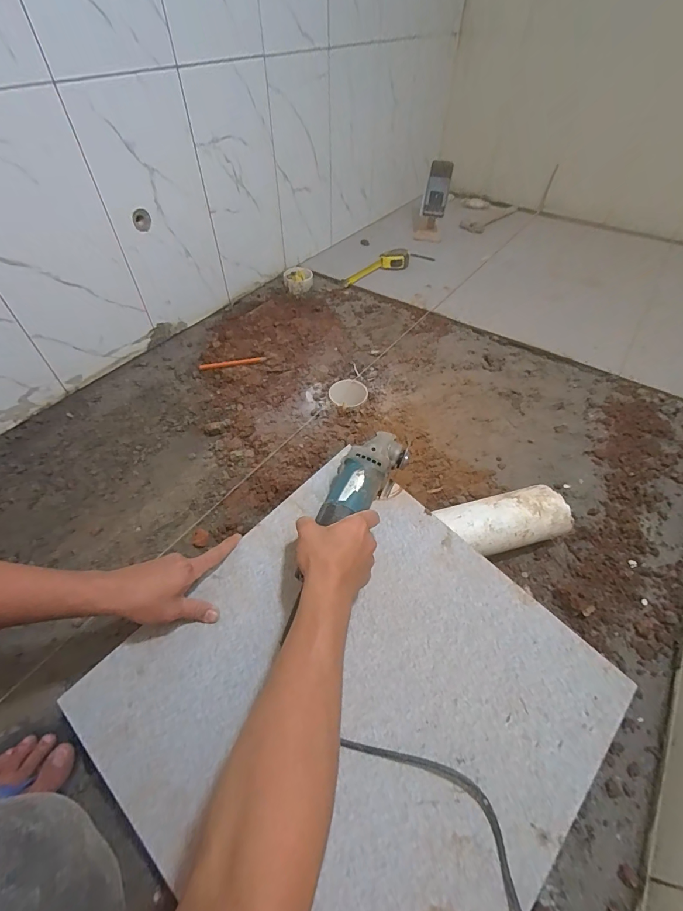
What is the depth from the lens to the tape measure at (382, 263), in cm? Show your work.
Opposite edges: (343, 280), (409, 258)
Physical size across the line of sight ≈ 22.9 cm
Size in pixels = √((409 − 343)² + (280 − 258)²) = 70 px
Focal length ≈ 390 px
Distance = focal length × physical size ÷ size in pixels = 390 × 22.9 ÷ 70 = 127.6 cm
